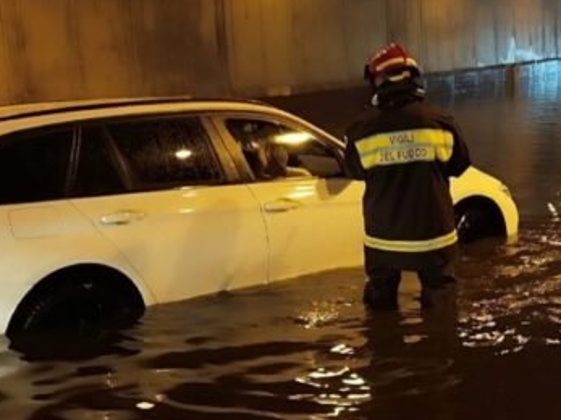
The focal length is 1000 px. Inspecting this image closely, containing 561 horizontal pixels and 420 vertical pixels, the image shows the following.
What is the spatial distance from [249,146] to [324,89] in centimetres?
1593

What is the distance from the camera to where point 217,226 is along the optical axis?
5796 millimetres

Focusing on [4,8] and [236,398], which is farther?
[4,8]

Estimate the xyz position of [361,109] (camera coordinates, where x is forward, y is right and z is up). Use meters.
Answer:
(22.98, 1.87, 2.33)

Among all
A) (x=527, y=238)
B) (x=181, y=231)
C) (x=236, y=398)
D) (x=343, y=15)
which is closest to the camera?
(x=236, y=398)

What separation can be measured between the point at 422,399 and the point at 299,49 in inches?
673

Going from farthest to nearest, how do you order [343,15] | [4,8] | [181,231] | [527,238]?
[343,15], [4,8], [527,238], [181,231]

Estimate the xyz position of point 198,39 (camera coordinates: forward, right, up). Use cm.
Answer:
(1768, -145, 301)

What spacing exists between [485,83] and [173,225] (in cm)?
2799

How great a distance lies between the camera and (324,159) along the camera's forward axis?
680 cm

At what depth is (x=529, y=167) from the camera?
1237cm

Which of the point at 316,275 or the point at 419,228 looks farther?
the point at 316,275

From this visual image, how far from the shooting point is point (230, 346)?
5.47 metres

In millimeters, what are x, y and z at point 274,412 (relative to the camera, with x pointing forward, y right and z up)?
(4569, -27, -916)

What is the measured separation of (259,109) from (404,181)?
1377mm

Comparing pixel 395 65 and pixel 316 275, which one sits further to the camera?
pixel 316 275

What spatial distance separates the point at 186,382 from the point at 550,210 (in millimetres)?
5268

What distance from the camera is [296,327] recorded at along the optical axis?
5761mm

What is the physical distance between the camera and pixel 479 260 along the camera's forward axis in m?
7.17

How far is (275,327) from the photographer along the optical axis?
5.76m

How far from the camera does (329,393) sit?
15.7ft

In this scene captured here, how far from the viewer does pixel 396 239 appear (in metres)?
5.31

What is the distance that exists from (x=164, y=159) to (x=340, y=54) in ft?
58.1
